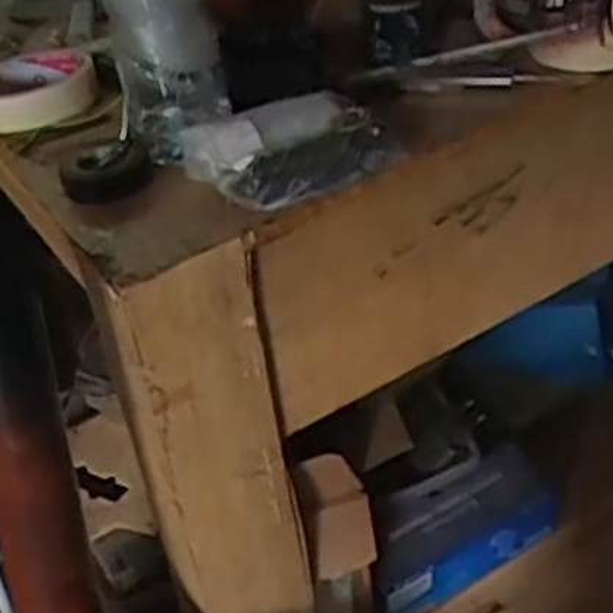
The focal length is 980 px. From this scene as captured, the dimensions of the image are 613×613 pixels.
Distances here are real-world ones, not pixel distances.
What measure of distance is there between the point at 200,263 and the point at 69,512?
6.21 inches

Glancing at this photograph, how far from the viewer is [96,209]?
1.915 feet

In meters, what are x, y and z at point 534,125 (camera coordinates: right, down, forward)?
(0.150, -0.119, 0.643)

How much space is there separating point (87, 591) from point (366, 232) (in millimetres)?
269

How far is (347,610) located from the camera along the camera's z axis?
787 mm

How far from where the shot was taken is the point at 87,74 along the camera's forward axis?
0.70 meters

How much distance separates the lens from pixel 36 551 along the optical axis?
55.3cm

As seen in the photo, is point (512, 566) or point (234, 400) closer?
point (234, 400)

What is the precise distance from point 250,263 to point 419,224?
0.13 m

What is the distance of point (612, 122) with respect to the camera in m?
0.67

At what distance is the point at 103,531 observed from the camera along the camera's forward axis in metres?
0.80

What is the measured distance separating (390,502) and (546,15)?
1.405 ft

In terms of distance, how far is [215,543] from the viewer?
63.8 centimetres

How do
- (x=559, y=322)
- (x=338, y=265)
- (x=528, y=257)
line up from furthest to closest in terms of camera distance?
(x=559, y=322) > (x=528, y=257) > (x=338, y=265)

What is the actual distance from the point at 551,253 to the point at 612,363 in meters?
0.32

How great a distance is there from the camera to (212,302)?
0.55 metres

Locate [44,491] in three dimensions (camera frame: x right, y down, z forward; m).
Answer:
(-0.141, 0.100, 0.531)

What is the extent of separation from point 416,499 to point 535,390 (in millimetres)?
160

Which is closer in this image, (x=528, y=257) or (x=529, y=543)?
(x=528, y=257)

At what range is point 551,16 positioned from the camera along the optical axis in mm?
623

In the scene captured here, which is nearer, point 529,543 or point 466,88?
point 466,88

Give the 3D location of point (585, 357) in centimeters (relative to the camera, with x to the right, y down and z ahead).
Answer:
(25.5, 4.6, 90.6)

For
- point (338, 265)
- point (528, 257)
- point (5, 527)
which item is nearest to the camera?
point (5, 527)
